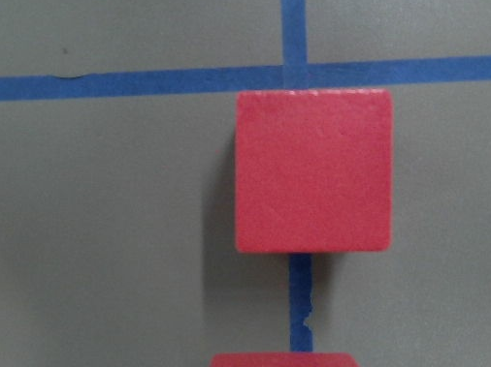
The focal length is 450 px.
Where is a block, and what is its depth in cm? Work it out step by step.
Position in the image: (314, 149)
Edges: (314, 90), (314, 252)
Size in the image = 252 - 90 = 162 px
Actual size ≈ 5.2 cm
Depth = focal length × actual size / size in the image = 450 × 5.2 / 162 = 14.4 cm
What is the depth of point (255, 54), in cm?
18.8
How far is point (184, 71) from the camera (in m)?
0.190
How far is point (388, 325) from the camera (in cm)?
19.2
